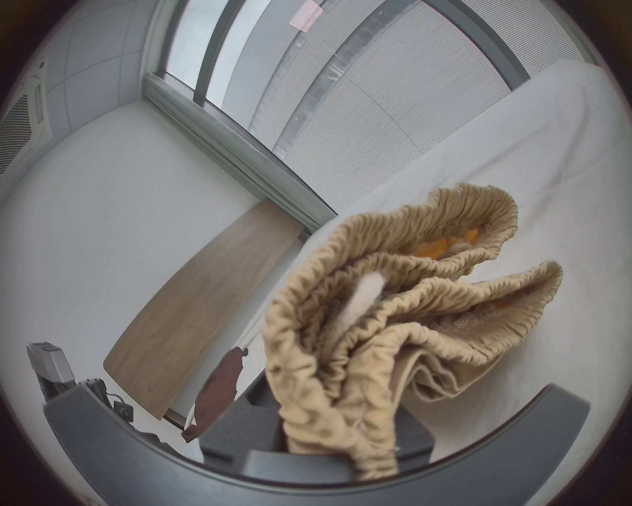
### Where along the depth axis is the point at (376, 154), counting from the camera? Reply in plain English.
81.9 centimeters from the camera.

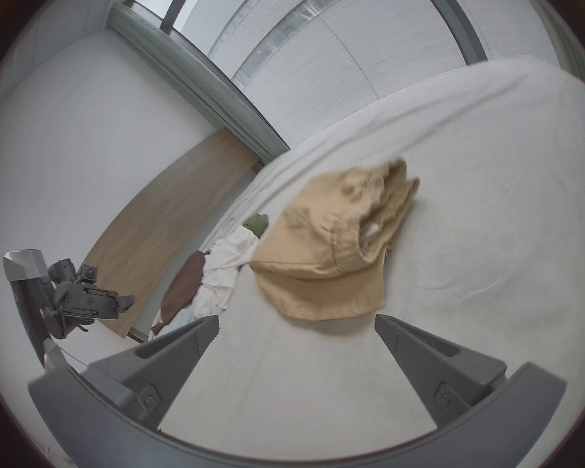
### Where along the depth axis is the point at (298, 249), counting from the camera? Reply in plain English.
20.3 centimeters from the camera.

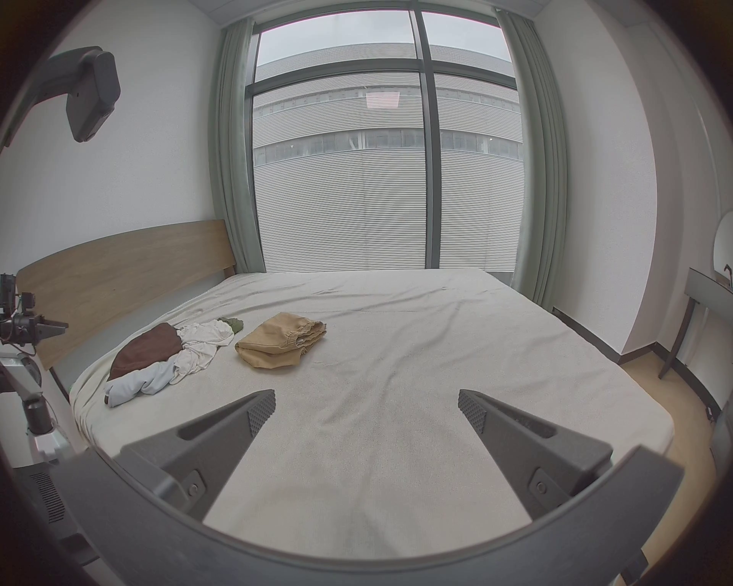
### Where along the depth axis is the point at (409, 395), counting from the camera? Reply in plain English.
39.3 centimeters from the camera.

